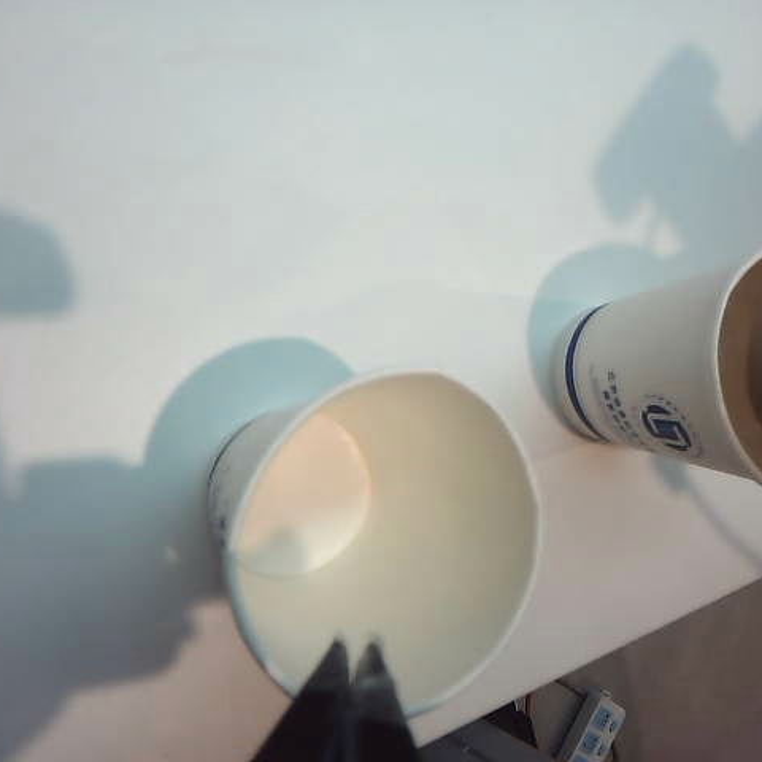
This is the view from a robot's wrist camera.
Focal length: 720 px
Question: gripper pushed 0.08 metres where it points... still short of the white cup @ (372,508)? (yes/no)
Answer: Yes

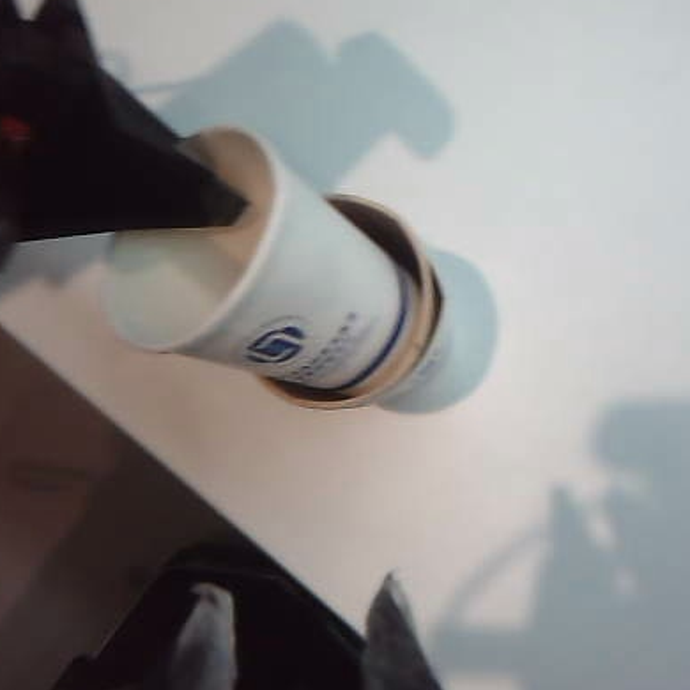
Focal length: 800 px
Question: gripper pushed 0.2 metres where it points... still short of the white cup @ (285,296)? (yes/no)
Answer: No

